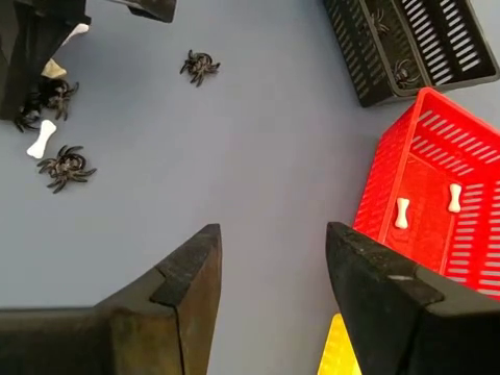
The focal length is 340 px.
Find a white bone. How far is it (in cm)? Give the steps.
Location: (48, 128)
Opposite edges: (33, 156), (50, 121)
Apparent span = √((50 - 33)² + (156 - 121)²) = 39 px
Actual span ≈ 2.6 cm
Distance from the camera = focal length × actual span / apparent span = 340 × 2.6 / 39 = 22.7 cm
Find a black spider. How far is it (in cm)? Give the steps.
Location: (201, 67)
Opposite edges: (184, 62), (211, 73)
Apparent span = √((211 - 184)² + (73 - 62)²) = 29 px
Actual span ≈ 2.2 cm
Distance from the camera = focal length × actual span / apparent span = 340 × 2.2 / 29 = 25.8 cm
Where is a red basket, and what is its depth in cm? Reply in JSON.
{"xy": [442, 149], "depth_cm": 28.0}
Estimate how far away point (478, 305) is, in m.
0.058
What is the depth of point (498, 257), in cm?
24.4
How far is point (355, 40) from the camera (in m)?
0.270
